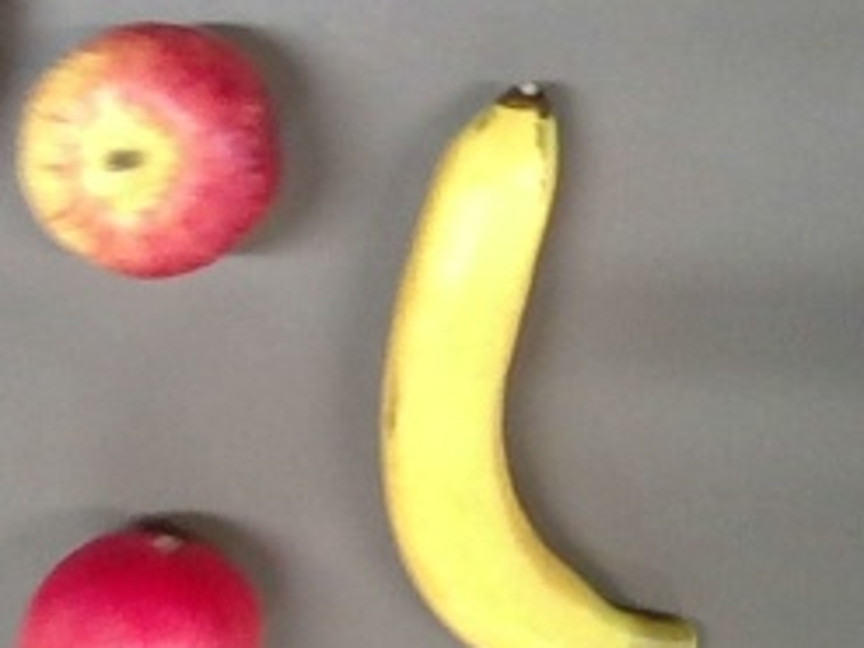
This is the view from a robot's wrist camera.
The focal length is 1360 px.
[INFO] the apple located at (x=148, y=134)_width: 7.2cm.
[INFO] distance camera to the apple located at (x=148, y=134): 37.3cm.
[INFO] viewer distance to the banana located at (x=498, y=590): 41.1cm.
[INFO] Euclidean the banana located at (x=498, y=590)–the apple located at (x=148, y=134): 17.3cm.
